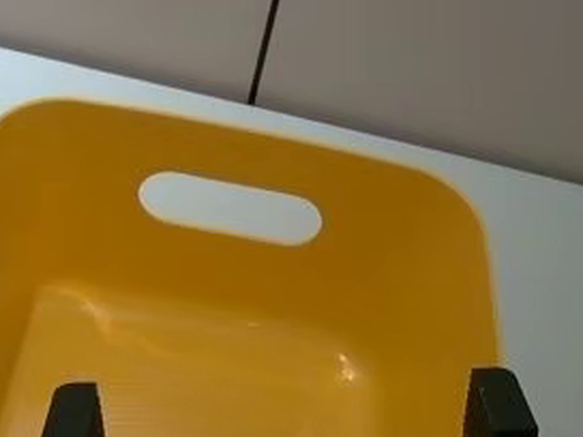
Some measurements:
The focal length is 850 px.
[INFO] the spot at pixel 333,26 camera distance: 47.6 cm.
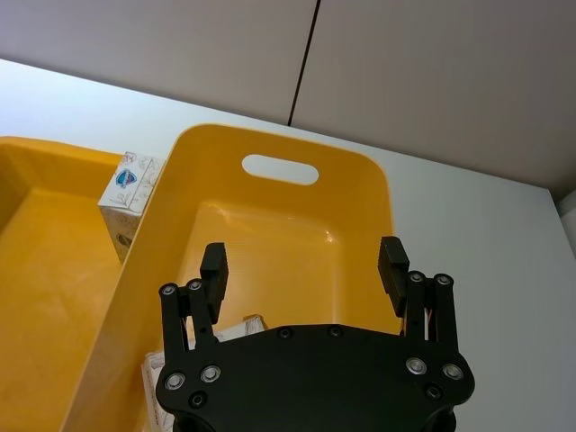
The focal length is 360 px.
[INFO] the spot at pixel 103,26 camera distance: 42.8 cm.
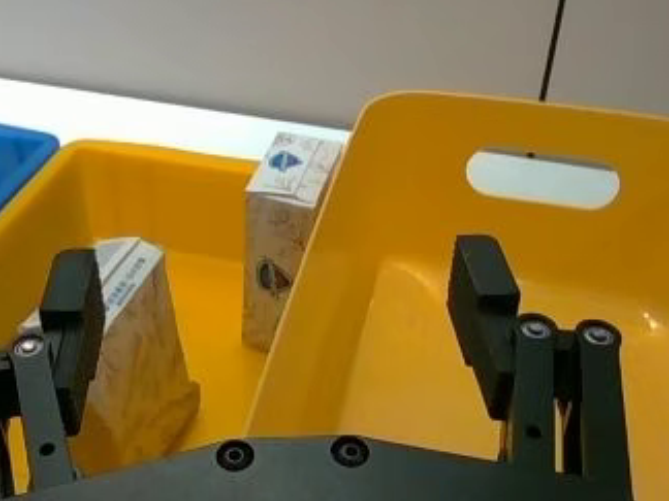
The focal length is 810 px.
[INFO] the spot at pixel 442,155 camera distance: 46.2 cm.
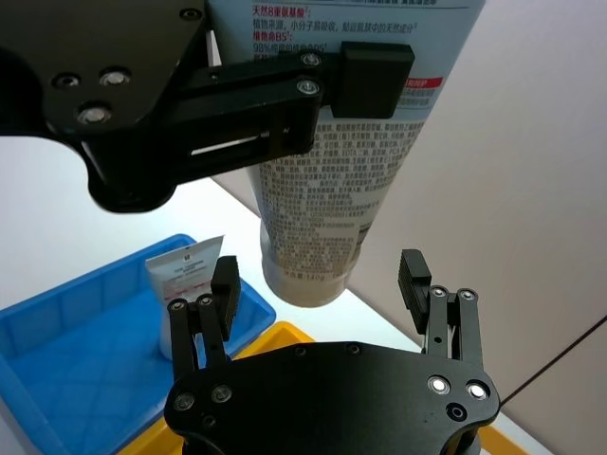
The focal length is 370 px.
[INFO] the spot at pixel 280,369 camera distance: 9.8 cm.
